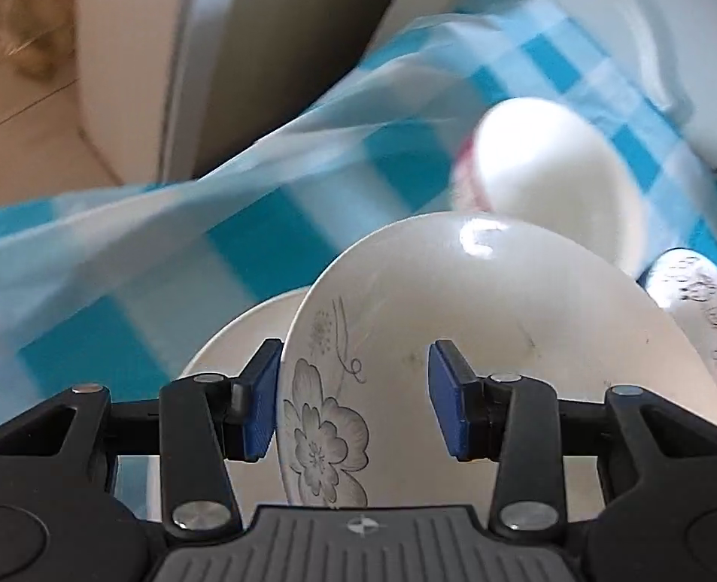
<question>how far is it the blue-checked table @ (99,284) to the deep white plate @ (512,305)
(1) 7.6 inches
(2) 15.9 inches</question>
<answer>1</answer>
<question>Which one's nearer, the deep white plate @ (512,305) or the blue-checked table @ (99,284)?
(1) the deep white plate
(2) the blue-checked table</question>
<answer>1</answer>
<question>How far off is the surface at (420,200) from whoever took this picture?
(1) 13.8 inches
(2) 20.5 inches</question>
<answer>1</answer>
